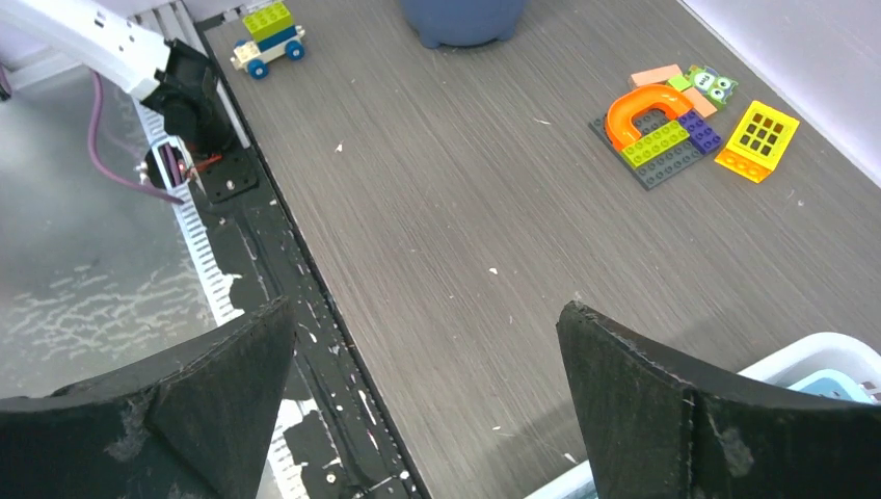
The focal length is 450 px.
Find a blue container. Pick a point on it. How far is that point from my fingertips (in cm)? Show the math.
Where the fingertips would meet: pixel (426, 309), depth ≈ 14.9 cm
Blue container: pixel (460, 23), depth ≈ 64.4 cm
Forward = object depth − fingertip depth = 64.4 − 14.9 = 49.5 cm
Right of the fingertips ≈ 4.0 cm
Down from the fingertips ≈ -35.2 cm
Straight-line distance = √(forward² + right² + down²) = √(49.5² + 4.0² + (-35.2)²) = 60.9 cm
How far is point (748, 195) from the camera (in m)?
0.592
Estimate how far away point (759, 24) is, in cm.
65.0
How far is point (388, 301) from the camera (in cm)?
55.2
